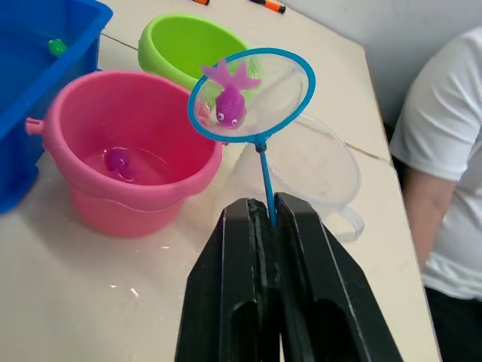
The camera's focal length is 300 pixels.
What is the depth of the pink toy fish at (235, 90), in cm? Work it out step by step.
True size ≈ 2.6 cm
Opposite edges: (217, 96), (258, 84)
Size in the image = √((258 − 217)² + (96 − 84)²) = 43 px
Distance from the camera = focal length × true size / size in the image = 300 × 2.6 / 43 = 18.1 cm
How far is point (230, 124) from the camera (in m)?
0.183
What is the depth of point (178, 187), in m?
0.178
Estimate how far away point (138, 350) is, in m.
0.197
